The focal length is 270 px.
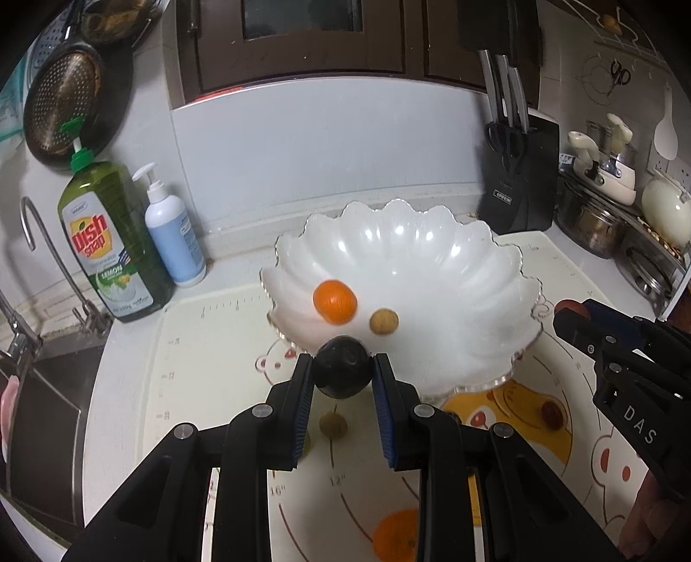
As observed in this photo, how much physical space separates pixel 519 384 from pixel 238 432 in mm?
263

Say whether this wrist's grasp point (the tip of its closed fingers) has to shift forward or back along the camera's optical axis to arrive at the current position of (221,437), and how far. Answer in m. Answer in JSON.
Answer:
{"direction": "back", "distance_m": 0.063}

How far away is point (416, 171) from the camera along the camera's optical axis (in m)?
0.410

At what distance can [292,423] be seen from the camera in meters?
0.072

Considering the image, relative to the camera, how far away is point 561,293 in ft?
0.990

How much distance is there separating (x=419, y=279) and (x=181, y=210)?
12.69 inches

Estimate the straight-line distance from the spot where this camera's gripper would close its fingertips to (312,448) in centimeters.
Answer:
11.3

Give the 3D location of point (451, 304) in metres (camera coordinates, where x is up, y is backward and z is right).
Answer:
(-0.013, -0.293, 0.128)

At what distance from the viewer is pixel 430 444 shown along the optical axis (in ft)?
0.199

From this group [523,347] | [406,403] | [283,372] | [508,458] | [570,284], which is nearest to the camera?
[508,458]

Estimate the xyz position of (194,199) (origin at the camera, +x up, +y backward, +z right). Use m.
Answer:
(0.141, -0.335, -0.220)

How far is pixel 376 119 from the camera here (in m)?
0.335

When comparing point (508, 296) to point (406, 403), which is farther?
point (508, 296)

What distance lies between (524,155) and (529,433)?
38.6 cm

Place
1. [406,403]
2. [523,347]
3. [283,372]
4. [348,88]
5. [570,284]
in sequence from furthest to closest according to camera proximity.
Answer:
[570,284] → [348,88] → [283,372] → [523,347] → [406,403]

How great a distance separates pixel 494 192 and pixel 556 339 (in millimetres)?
285

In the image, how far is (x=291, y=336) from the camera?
209 millimetres

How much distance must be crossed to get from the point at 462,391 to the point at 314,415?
12.5 centimetres

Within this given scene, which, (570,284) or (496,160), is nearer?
(570,284)

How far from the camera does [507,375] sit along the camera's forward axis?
15.1cm

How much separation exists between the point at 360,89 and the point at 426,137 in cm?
13.9

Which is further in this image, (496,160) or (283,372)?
(496,160)

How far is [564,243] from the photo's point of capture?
0.409 meters

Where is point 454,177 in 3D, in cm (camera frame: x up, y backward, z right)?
(21.8, -43.5, 21.0)

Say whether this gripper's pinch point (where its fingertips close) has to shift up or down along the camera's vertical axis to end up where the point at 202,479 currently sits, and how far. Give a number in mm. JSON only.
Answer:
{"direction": "down", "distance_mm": 18}

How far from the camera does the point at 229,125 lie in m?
0.283

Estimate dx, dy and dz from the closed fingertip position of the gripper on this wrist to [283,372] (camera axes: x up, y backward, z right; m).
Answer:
(-0.042, -0.117, -0.057)
